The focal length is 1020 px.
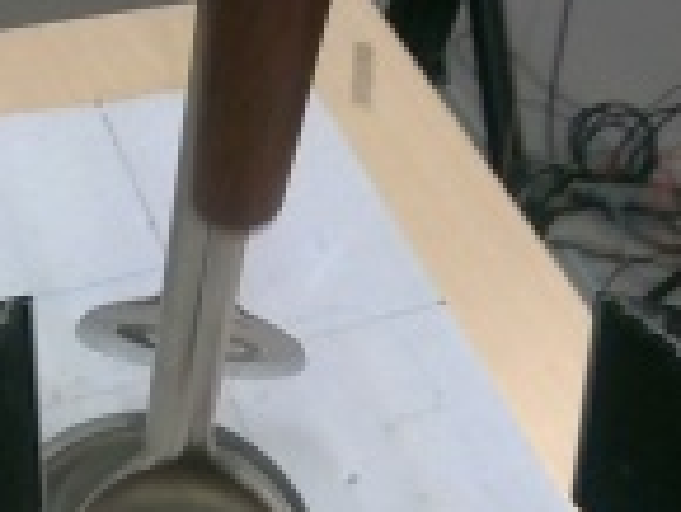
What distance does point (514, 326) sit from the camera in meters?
0.569

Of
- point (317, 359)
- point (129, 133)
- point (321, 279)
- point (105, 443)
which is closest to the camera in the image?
point (105, 443)

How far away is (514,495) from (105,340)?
0.688ft

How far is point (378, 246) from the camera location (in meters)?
0.568

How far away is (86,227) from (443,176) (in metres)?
0.225

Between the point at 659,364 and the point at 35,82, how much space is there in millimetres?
579

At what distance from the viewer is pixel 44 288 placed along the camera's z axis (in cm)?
50.3

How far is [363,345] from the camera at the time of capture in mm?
523

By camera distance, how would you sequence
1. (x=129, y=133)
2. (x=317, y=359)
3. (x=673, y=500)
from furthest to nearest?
(x=129, y=133) → (x=317, y=359) → (x=673, y=500)

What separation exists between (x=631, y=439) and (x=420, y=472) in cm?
39.4

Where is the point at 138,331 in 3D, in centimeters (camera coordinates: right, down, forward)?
(-7.8, 2.9, 38.6)

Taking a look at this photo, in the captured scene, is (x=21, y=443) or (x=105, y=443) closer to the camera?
(x=21, y=443)

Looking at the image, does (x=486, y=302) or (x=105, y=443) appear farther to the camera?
(x=486, y=302)

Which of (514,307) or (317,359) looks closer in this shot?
(317,359)

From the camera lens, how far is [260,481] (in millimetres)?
454

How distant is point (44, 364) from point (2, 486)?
40.8 cm

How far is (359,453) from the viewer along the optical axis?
0.482 meters

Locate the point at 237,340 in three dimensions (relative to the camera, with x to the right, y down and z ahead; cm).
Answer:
(-4.1, 3.3, 39.5)

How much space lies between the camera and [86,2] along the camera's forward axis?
162.4cm

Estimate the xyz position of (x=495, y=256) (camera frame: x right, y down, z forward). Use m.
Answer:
(0.086, 0.001, 0.605)

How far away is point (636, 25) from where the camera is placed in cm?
191.3

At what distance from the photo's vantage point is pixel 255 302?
52.8 cm

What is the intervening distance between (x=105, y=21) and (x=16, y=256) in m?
0.222
